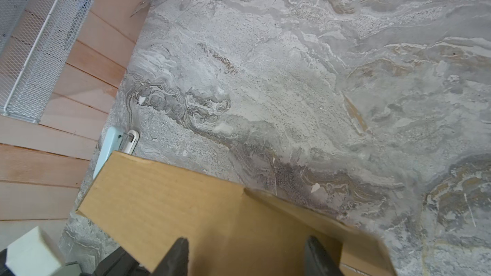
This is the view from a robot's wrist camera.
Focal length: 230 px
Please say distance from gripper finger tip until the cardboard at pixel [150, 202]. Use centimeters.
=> Around 7.3 cm.
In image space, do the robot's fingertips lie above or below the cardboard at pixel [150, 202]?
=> Below.
